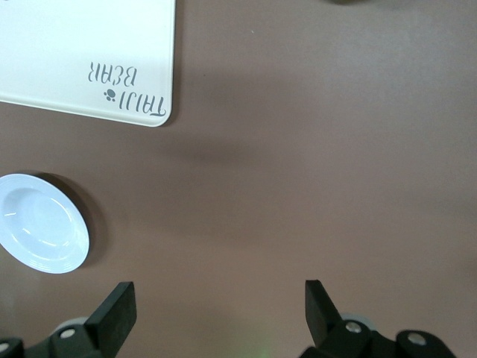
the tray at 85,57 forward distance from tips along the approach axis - 12.4 inches.
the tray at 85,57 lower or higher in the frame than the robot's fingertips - Higher.
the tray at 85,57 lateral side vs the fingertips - Left.
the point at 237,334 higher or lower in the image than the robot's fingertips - Lower.
